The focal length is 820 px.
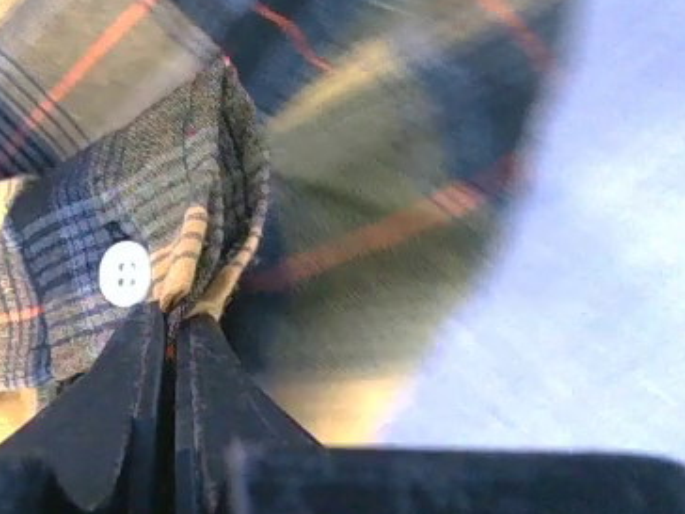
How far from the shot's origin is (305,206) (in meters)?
0.185

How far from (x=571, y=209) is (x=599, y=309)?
0.027 metres

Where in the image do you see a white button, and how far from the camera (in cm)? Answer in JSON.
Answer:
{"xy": [127, 273], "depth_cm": 14.5}

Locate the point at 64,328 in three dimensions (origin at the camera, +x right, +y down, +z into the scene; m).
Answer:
(-0.055, 0.014, 0.156)

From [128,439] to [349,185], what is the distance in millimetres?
108

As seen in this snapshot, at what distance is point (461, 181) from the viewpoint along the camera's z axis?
0.179 metres

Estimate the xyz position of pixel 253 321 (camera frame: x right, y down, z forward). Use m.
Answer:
(-0.020, 0.014, 0.180)

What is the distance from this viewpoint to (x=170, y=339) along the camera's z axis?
0.123 m

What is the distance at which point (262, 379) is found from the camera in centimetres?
17.2

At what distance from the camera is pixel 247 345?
177mm

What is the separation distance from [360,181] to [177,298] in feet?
0.199

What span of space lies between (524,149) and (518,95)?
0.041 ft

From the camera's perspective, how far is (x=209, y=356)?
0.372ft

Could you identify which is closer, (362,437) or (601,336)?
(362,437)

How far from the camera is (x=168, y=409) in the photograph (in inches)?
3.79

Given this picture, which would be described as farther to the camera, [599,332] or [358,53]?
[599,332]

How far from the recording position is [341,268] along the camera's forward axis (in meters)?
0.183

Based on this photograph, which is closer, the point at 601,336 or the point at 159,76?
the point at 159,76
